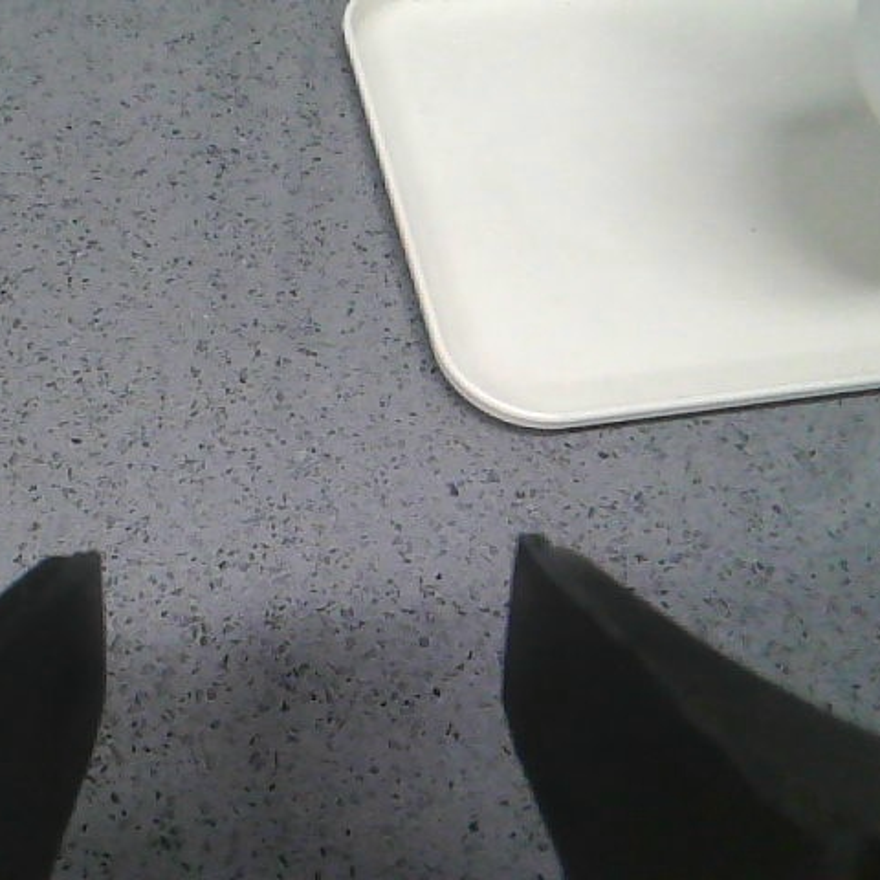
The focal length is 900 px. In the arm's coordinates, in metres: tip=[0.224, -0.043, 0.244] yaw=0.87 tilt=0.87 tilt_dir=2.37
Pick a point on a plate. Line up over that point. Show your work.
Plate: pixel (508, 367)
Spot straight below the gripper: (246, 781)
Error right in the picture ≈ 0.080 m
Error up in the picture ≈ 0.127 m
Picture right, in the arm's axes = (cos(yaw), sin(yaw)) = (cos(0.87), sin(0.87)) = (0.645, 0.764)
Picture up, in the arm's axes = (-sin(yaw), cos(yaw)) = (-0.764, 0.645)
Move = error right · picture right + error up · picture up = 0.080 · (0.645, 0.764) + 0.127 · (-0.764, 0.645) = (-0.045, 0.143) m
Target = tip + move = (0.224, -0.043) + (-0.045, 0.143) = (0.179, 0.100) m
Length of the move = √((-0.045)² + 0.143²) = 0.150 m
Lined up before moving (within 0.02 m)? 0.150 ≥ 0.02, so no
